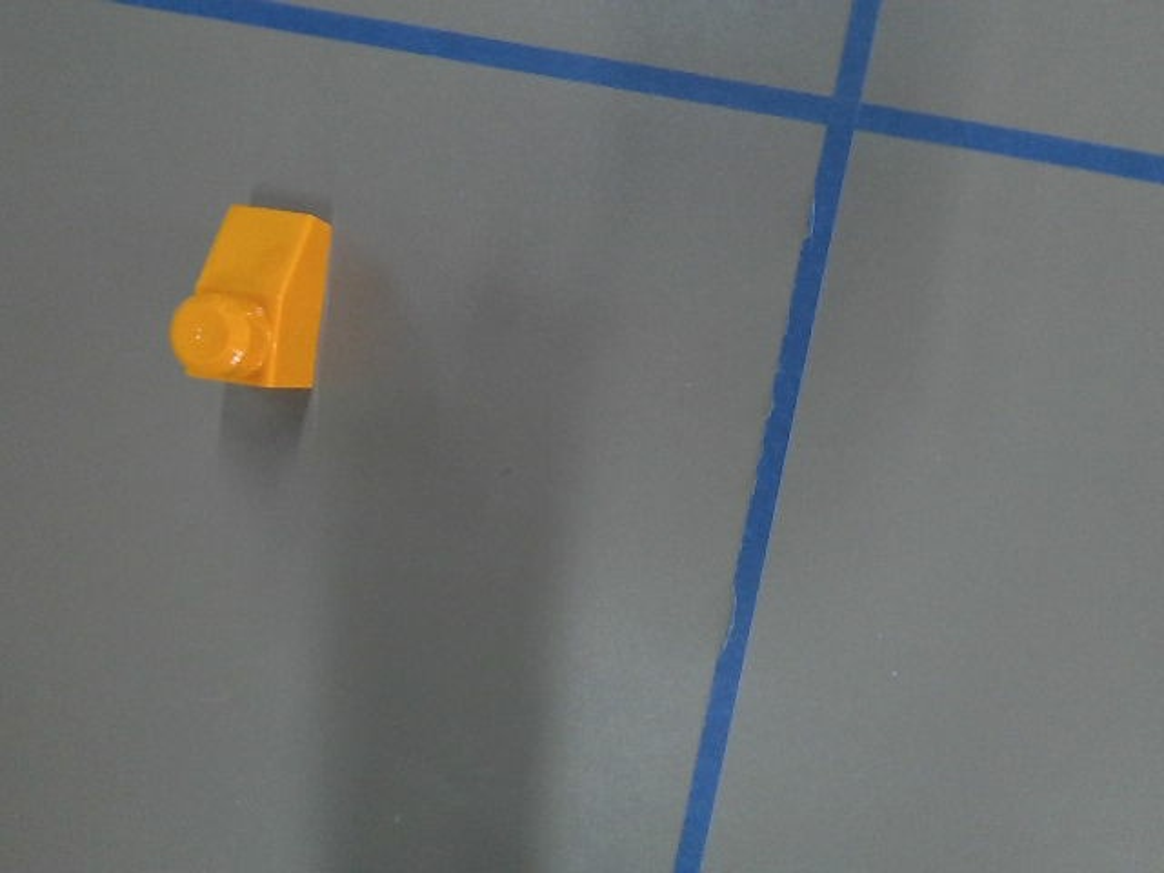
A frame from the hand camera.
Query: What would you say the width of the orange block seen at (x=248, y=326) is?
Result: 4.4 cm
